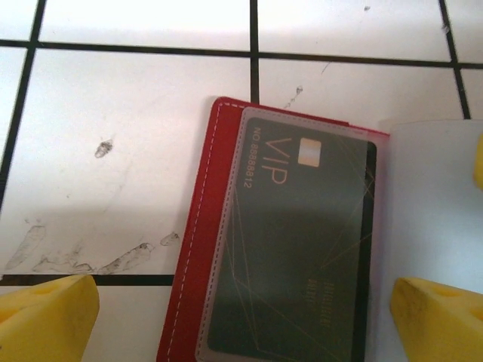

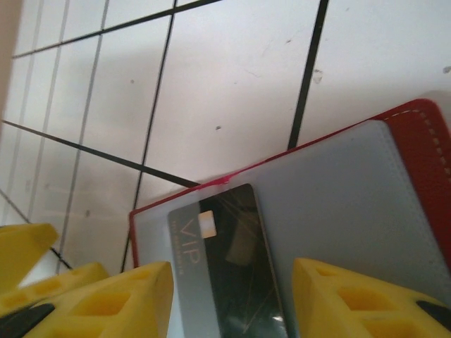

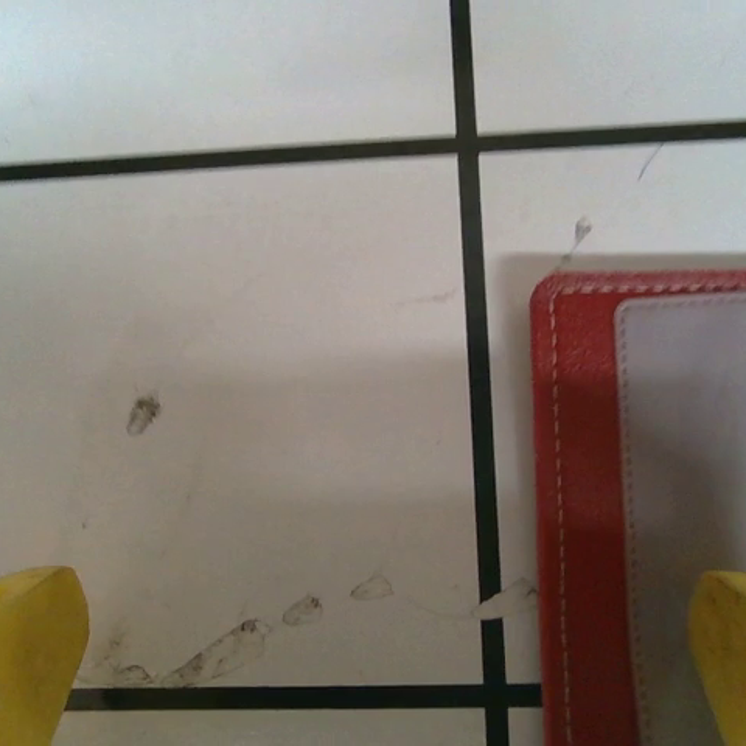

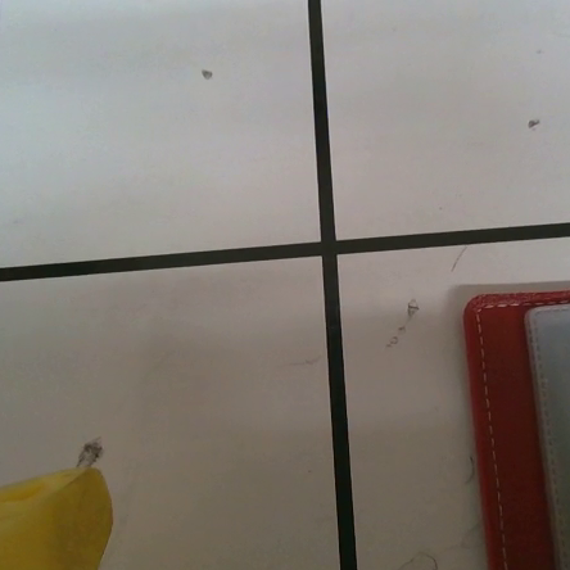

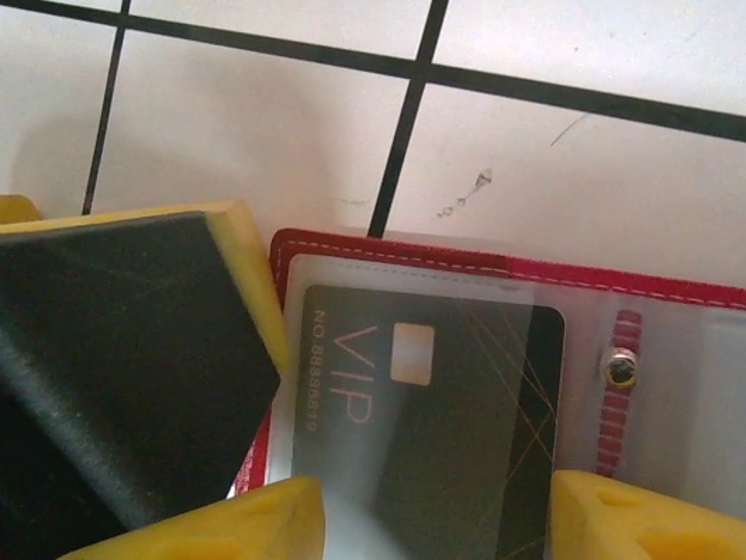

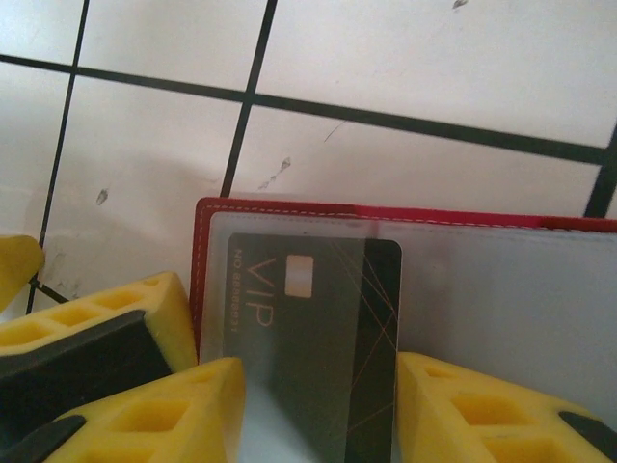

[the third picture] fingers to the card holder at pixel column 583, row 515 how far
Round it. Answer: about 4 centimetres
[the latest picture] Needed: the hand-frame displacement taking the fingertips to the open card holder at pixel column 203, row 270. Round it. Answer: 4 centimetres left, 1 centimetre up, 4 centimetres forward
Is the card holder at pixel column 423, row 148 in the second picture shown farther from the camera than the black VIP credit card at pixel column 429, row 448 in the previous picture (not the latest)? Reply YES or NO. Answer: NO
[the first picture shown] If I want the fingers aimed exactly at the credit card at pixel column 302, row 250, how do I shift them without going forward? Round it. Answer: 2 centimetres right, 0 centimetres up
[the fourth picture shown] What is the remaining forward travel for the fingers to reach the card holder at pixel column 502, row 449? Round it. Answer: about 2 centimetres
